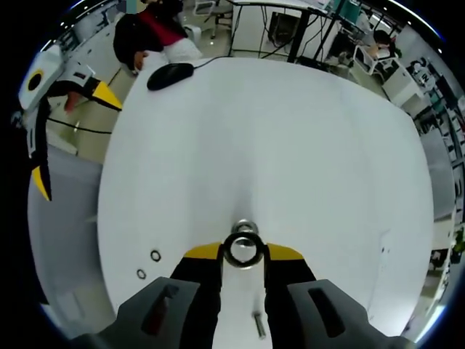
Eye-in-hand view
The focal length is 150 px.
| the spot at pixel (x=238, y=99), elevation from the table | 0 cm. |
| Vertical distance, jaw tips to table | 8 cm. |
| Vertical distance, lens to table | 22 cm. |
